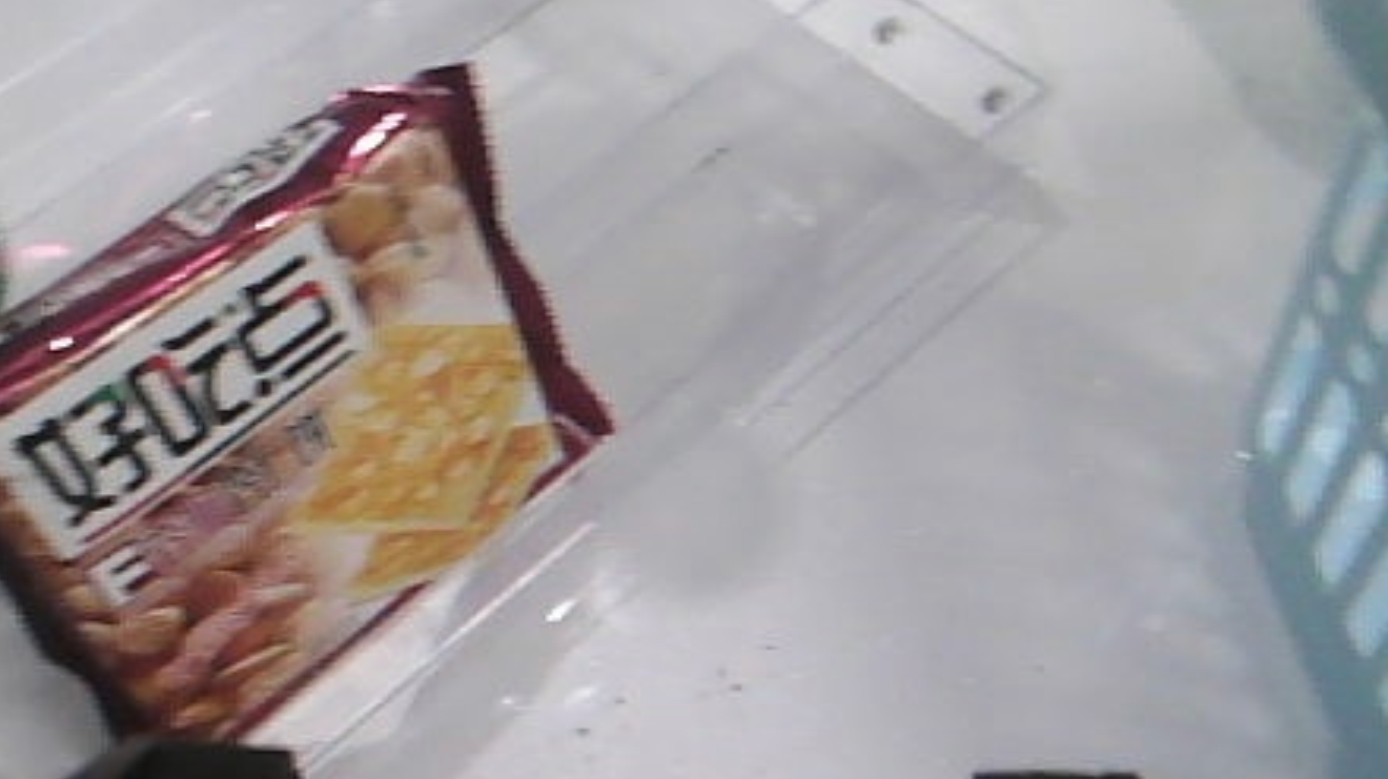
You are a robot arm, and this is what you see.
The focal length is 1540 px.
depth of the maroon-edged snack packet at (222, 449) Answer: ~33 cm
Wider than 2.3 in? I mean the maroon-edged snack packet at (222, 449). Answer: Yes
